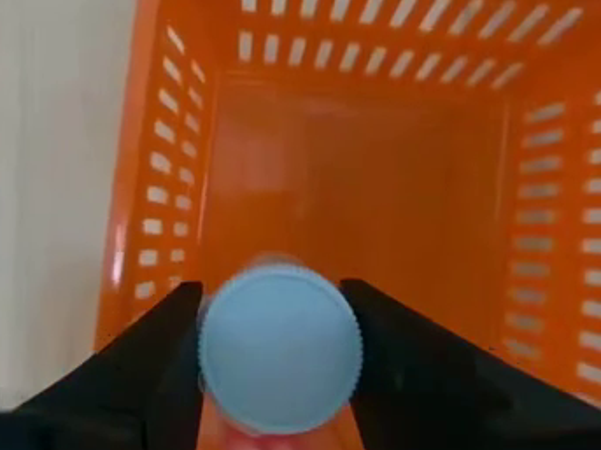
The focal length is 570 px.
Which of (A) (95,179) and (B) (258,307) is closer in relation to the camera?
(B) (258,307)

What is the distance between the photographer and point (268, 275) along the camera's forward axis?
91mm

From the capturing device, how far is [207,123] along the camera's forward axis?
0.16m

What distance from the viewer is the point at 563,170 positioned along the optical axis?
153 millimetres

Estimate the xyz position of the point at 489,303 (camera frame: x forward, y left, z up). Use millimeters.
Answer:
(171, -53, -22)

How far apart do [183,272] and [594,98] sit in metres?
0.11

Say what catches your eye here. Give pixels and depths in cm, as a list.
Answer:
- bottle [277,351]: 8.9 cm

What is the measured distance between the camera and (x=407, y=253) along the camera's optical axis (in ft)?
0.56

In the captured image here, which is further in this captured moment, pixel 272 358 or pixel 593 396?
pixel 593 396

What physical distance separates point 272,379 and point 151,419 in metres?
0.03

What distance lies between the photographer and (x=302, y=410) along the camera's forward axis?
8.9 cm

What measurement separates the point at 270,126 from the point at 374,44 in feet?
0.12

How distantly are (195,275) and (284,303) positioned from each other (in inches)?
3.01

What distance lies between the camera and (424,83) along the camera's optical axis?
163 mm

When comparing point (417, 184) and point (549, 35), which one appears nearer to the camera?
point (549, 35)

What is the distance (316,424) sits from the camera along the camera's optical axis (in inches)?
3.52

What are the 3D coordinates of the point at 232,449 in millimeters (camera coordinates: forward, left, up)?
(161, 20, -63)

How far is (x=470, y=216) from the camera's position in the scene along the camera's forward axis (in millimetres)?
171
